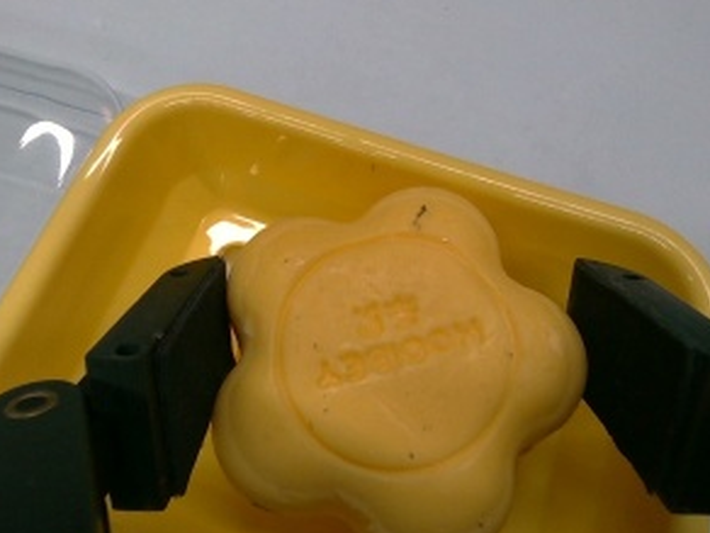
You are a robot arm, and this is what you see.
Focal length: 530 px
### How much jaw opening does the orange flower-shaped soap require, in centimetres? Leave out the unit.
5.1

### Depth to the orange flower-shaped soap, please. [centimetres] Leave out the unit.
7.4

